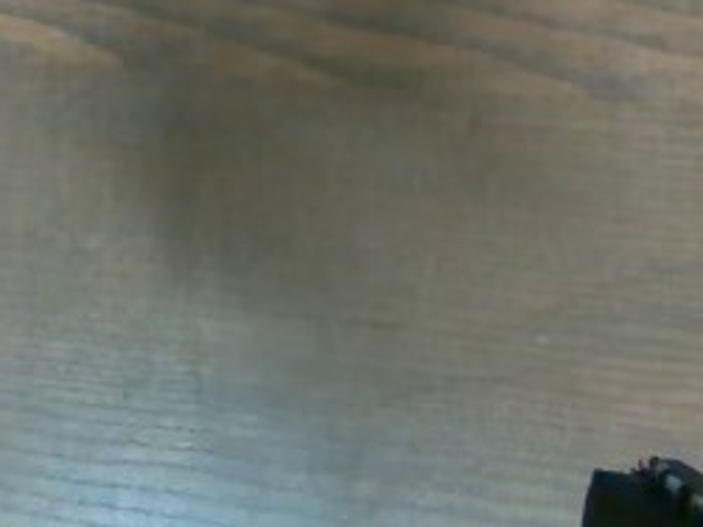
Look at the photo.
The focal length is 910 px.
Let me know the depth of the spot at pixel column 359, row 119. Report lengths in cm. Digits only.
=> 31
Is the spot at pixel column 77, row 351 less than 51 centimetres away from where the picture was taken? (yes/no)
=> yes
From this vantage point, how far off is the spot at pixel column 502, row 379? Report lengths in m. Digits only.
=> 0.31
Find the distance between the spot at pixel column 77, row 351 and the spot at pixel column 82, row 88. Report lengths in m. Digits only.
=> 0.09
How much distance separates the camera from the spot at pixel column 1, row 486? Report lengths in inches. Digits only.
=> 11
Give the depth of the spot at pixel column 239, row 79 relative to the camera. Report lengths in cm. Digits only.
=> 31
